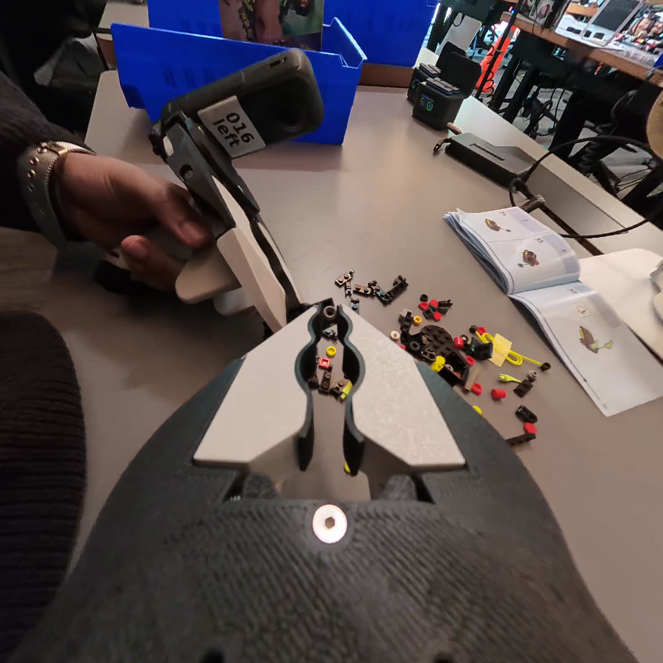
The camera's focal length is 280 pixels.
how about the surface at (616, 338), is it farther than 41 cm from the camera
no

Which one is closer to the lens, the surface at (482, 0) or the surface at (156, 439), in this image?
the surface at (156, 439)

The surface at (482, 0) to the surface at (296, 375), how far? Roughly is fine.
roughly 275 cm

